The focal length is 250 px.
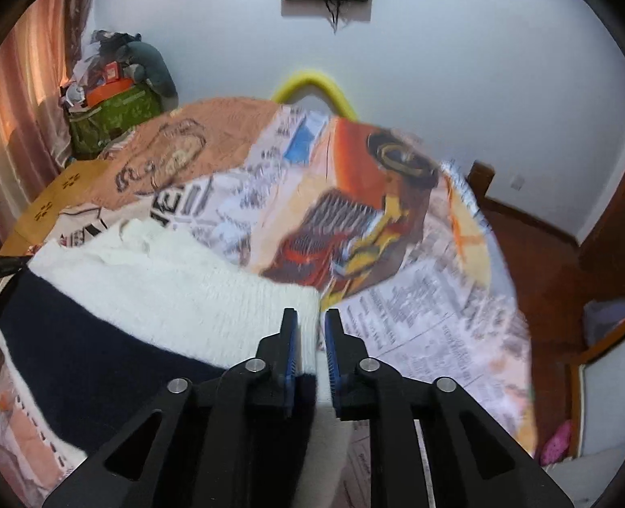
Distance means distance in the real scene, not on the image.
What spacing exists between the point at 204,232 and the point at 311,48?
3.763 ft

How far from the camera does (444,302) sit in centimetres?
15.1

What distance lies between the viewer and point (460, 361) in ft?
0.411

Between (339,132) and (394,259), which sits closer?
(394,259)

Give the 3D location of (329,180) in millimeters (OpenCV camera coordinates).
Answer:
(27, -119, 392)

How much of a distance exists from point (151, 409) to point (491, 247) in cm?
45.6

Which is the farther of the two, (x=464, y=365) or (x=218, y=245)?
(x=218, y=245)

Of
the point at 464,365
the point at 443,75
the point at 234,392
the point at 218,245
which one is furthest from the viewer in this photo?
the point at 443,75

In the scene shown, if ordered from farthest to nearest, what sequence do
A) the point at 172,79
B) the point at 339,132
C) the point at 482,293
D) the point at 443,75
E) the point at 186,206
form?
the point at 172,79, the point at 443,75, the point at 339,132, the point at 186,206, the point at 482,293

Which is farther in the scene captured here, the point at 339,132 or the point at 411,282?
the point at 339,132

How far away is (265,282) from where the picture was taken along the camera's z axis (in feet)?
0.541

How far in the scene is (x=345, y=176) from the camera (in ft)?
1.273

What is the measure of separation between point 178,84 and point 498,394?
68.64 inches

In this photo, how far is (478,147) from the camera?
1037mm

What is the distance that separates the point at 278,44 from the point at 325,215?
3.918ft

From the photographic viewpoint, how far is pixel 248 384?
0.222 feet

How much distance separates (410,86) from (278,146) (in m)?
0.933

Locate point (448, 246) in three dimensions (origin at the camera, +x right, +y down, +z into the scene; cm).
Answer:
(17.7, -1.0, 29.0)

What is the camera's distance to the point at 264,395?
6.7 cm

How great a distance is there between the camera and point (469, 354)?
126 mm

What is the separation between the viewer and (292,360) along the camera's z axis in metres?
0.086

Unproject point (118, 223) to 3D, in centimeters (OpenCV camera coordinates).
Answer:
(-24.4, -4.0, 24.5)

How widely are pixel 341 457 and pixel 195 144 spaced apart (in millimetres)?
517
